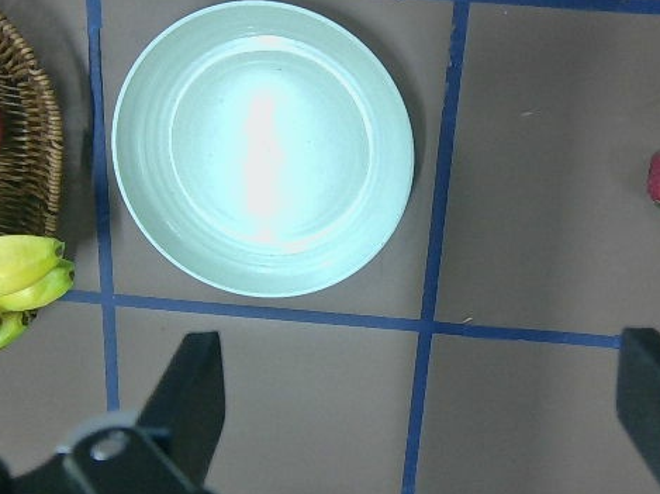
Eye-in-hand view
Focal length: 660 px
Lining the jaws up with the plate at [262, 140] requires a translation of 91 mm to the left and 9 mm up.
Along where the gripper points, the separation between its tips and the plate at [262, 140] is 286 mm.
